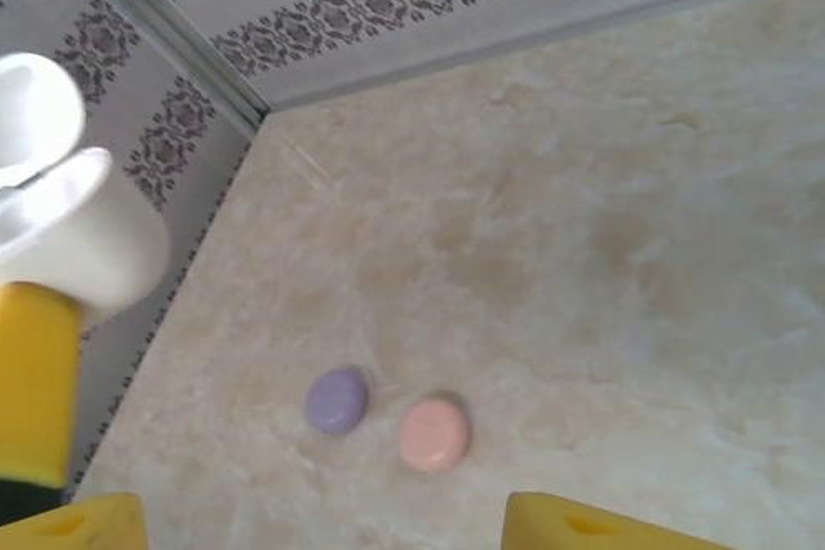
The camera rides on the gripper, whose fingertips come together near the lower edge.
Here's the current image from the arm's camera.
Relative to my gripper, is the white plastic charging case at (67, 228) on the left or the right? Left.
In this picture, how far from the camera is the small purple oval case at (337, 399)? 49.1 centimetres.
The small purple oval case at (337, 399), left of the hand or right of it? Right.
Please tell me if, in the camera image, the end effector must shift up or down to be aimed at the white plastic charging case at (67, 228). Up.
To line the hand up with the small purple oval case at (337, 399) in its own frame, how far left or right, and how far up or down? 1.4 centimetres right, 22.3 centimetres down.
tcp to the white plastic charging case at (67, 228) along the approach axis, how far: 4.3 centimetres.
